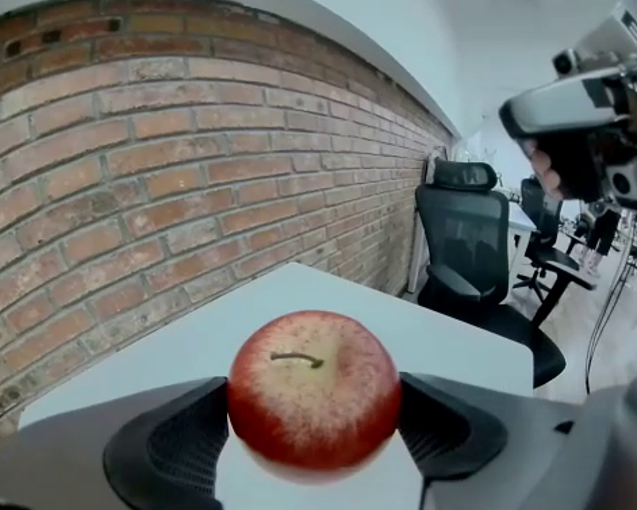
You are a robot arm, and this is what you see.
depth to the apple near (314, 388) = 0.054 m
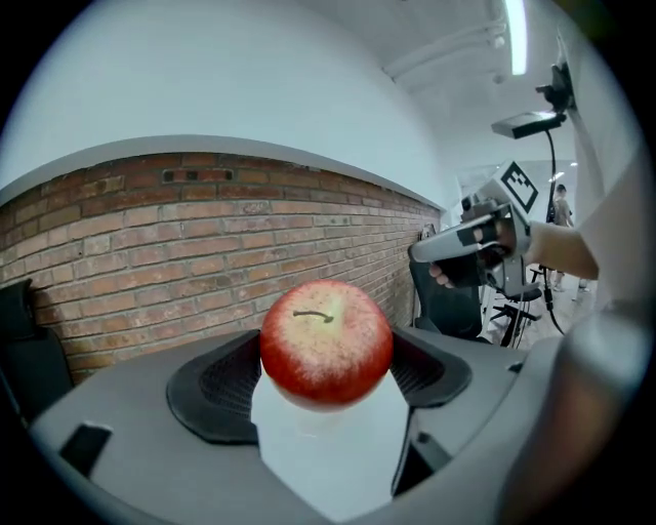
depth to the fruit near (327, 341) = 0.059 m
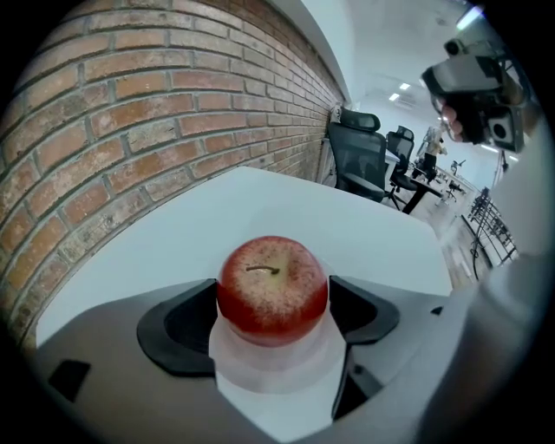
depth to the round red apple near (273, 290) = 0.073 m
